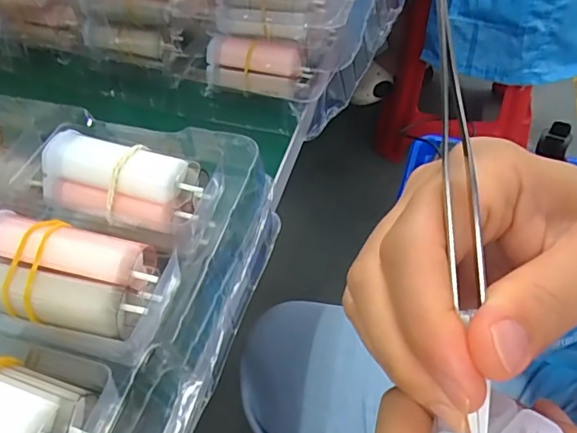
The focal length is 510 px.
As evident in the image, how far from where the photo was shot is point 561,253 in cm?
14.0

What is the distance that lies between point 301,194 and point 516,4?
0.605 meters

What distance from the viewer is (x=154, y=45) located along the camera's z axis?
14.09 inches

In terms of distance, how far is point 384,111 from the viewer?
1.400 meters

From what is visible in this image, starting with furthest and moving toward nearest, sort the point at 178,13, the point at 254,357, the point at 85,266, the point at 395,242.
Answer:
the point at 254,357 > the point at 178,13 > the point at 85,266 > the point at 395,242

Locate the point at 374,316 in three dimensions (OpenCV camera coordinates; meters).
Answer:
(0.024, 0.028, 0.144)

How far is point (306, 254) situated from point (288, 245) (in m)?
0.050

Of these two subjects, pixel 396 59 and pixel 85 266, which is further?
pixel 396 59

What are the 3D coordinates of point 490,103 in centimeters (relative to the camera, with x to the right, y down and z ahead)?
(63.6, -35.6, 159.8)

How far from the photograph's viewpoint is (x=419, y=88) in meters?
1.388

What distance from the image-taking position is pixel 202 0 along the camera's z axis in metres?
0.328

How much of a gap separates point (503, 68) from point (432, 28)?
0.177 metres

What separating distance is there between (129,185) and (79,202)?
2.7 centimetres

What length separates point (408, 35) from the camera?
49.76 inches

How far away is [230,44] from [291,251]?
0.912 metres

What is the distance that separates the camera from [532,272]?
0.137 metres

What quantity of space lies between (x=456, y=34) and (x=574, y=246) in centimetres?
105.5

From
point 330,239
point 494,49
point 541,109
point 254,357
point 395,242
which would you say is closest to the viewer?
point 395,242

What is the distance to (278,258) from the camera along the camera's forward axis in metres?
1.211

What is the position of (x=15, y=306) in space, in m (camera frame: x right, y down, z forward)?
(-0.098, 0.032, 0.182)

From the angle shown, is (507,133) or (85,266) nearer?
(85,266)

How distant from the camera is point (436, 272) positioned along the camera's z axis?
129 millimetres

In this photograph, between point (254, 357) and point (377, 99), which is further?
point (377, 99)
